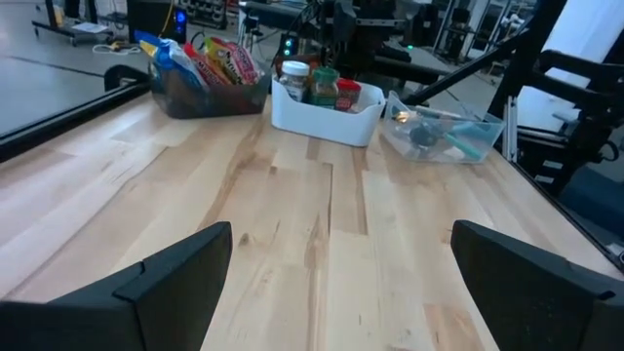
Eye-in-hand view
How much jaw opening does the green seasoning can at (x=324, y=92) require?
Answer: 4.6 cm
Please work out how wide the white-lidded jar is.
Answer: 4.3 cm
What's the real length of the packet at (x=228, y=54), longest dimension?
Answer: 10.3 cm
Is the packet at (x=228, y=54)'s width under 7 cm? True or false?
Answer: True
